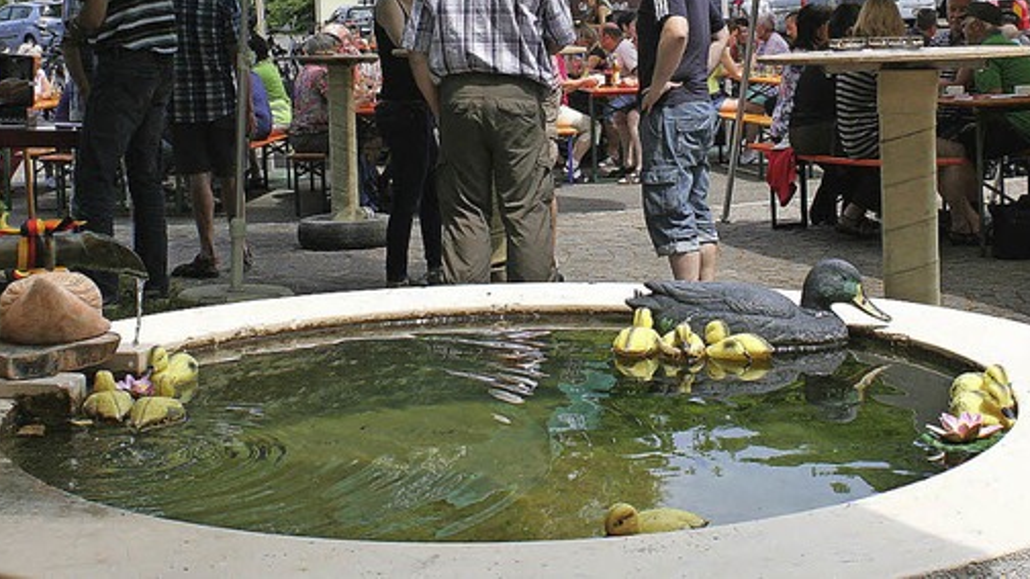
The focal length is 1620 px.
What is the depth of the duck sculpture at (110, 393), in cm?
433.6
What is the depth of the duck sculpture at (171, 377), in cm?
469.1
